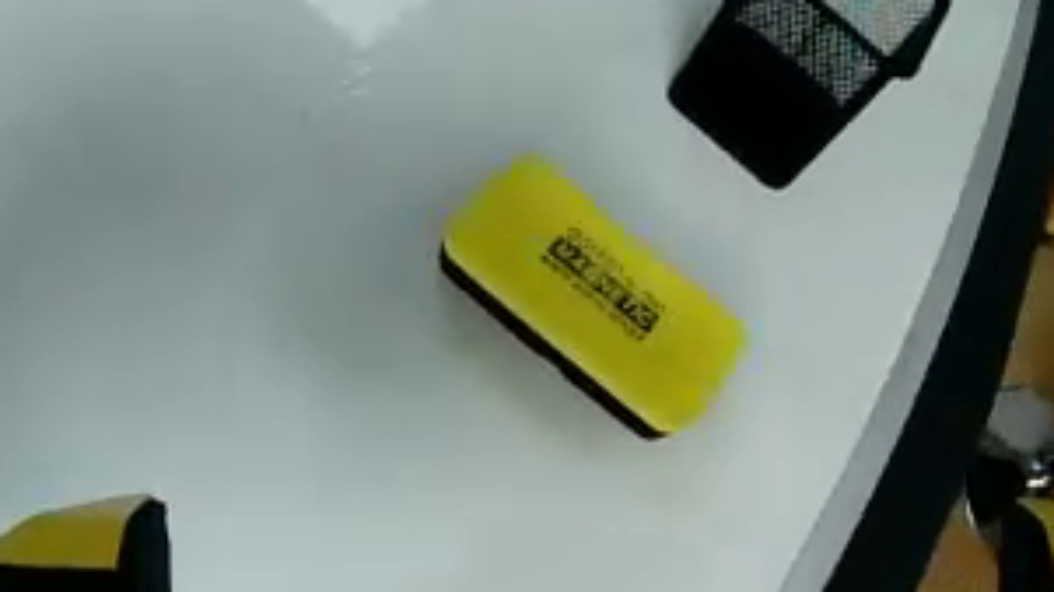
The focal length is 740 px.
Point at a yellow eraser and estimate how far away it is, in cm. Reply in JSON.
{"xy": [649, 345], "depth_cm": 25.1}
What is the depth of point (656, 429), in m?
0.244
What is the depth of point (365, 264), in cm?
26.3
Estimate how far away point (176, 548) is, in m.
0.197
